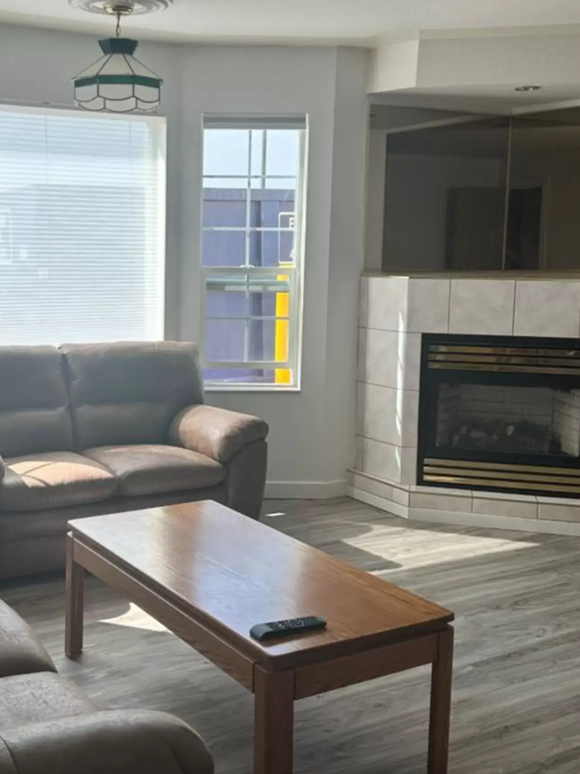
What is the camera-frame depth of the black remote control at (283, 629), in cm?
236.7
